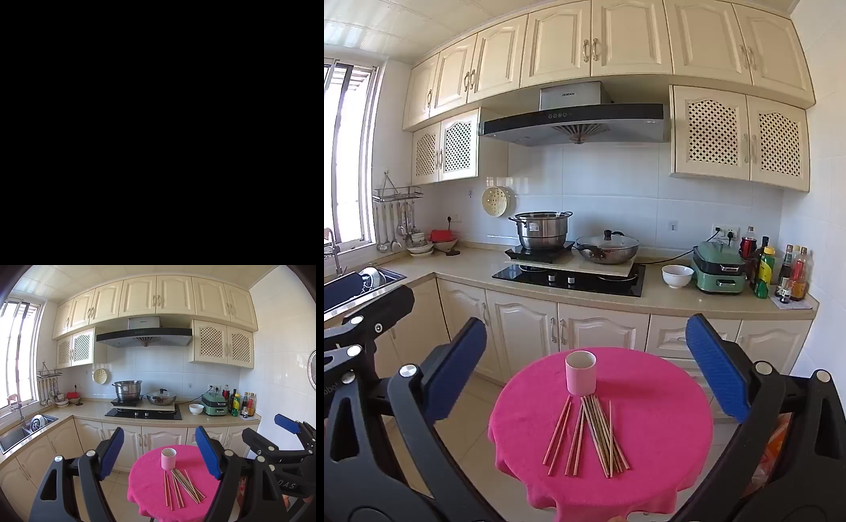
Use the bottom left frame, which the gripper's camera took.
Whats the length of the wok @ (161, 396)
Measure in cm. Round it. Tell me briefly. -> I'd say 30 centimetres.
Give me the depth of the pink cloth @ (149, 480). Measure in cm. Round it. Tell me briefly. -> 52 centimetres, roughly.
Say the depth of the pink cup @ (168, 458). Measure in cm. Round it. Tell me briefly. -> Somewhere near 58 centimetres.
